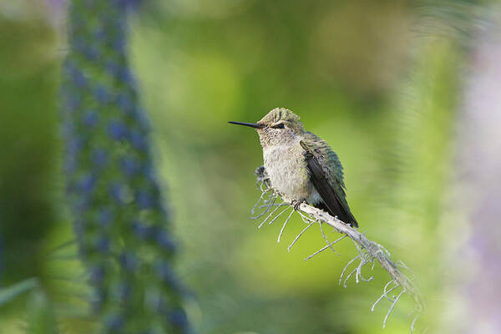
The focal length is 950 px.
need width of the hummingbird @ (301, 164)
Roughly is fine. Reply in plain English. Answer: Something like 0.03 metres.
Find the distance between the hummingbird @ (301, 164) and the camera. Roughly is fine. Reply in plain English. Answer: It's about 0.46 metres away.
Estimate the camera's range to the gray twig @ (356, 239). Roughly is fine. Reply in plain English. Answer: Approximately 0.37 metres.
